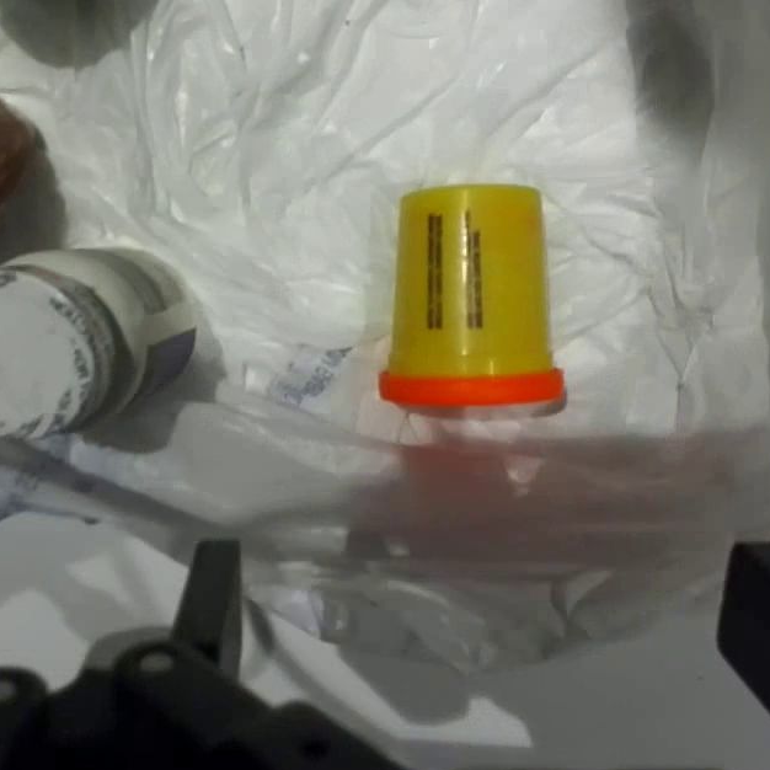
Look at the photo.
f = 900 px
Across, is the yellow cup bigger than 7 cm? (Y/N) Answer: N.
Next, the distance between the white bottle @ <68, 327> and the yellow cup @ <472, 340>. (in cm) Answer: 9.9 cm.
What's the span of the yellow cup along its longest direction? (in cm) Answer: 5.6 cm.
Estimate depth: the yellow cup. (in cm) Answer: 22.9 cm.
